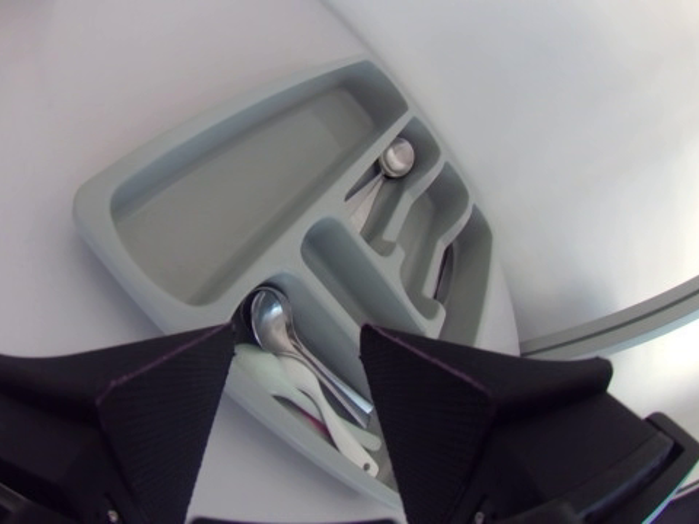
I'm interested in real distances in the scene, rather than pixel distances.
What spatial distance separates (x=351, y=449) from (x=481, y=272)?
0.826 feet

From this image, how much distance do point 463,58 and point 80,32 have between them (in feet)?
1.871

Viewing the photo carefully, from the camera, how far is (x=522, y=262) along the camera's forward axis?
709mm

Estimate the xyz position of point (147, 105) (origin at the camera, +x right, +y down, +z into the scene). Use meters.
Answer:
(-0.134, -0.107, 0.176)

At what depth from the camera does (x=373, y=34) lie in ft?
1.666

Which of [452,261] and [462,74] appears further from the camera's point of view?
[462,74]

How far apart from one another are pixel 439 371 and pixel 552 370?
26mm

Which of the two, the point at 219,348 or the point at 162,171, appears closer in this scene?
the point at 219,348

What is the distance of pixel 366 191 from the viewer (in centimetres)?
30.8

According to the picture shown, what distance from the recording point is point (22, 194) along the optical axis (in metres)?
0.105

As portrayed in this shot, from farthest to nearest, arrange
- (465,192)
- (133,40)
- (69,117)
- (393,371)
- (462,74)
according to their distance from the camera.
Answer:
(462,74)
(465,192)
(133,40)
(69,117)
(393,371)

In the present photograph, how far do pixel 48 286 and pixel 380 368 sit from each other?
154mm

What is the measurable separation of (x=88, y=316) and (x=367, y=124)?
0.346 m

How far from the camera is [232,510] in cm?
13.9

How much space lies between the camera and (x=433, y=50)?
49.6 centimetres

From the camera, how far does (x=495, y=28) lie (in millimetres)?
429

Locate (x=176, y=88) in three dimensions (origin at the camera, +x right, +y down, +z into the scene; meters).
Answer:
(-0.125, -0.131, 0.198)

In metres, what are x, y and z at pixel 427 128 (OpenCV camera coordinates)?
(0.097, -0.156, 0.367)

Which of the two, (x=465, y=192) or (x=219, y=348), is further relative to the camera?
(x=465, y=192)

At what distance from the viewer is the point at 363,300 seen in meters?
0.235

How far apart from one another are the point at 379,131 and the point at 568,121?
1.424 ft

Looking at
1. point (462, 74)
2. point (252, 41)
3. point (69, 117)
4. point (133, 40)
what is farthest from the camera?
point (462, 74)

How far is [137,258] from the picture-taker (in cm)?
14.7
